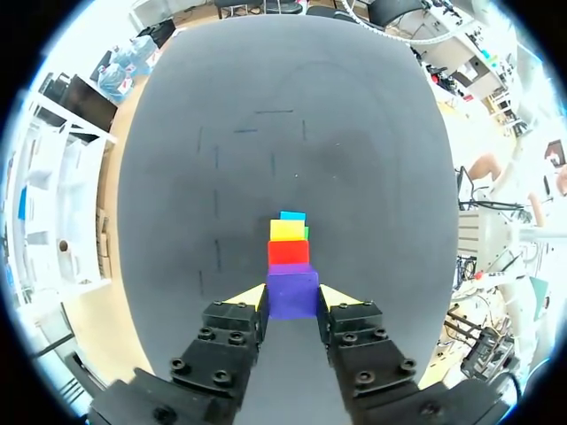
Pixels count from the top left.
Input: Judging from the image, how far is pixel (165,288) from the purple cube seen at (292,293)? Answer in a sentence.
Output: The actual distance between pixel (165,288) and the purple cube seen at (292,293) is close to 25.2 cm.
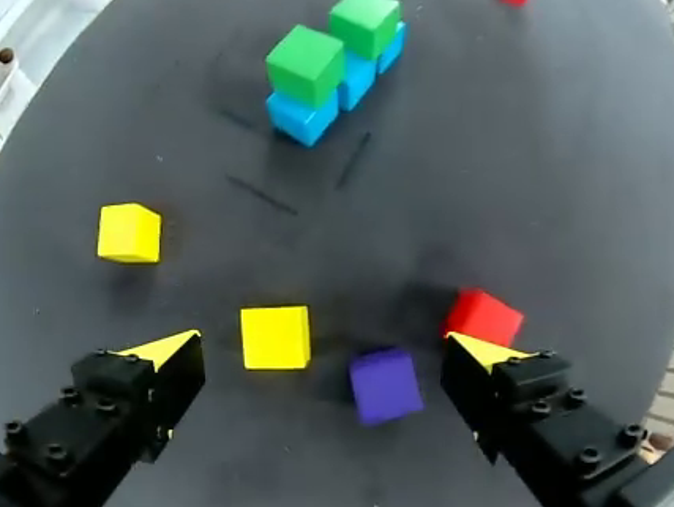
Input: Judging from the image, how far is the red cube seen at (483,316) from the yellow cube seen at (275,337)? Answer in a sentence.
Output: The actual distance between the red cube seen at (483,316) and the yellow cube seen at (275,337) is close to 10.2 cm.
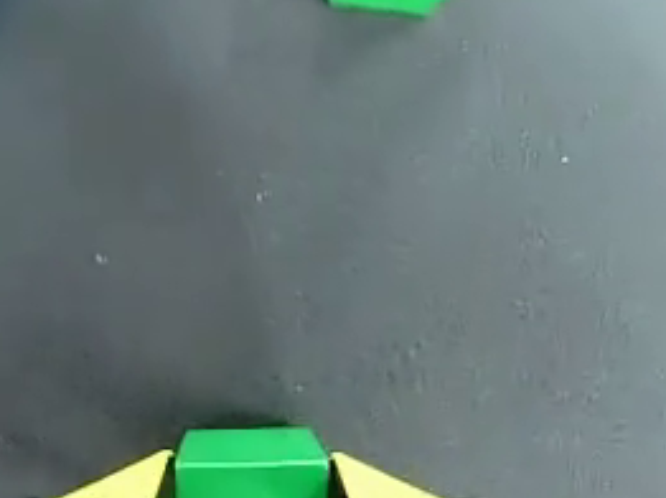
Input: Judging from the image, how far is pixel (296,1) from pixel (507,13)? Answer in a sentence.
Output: The actual distance between pixel (296,1) and pixel (507,13) is close to 6.7 cm.
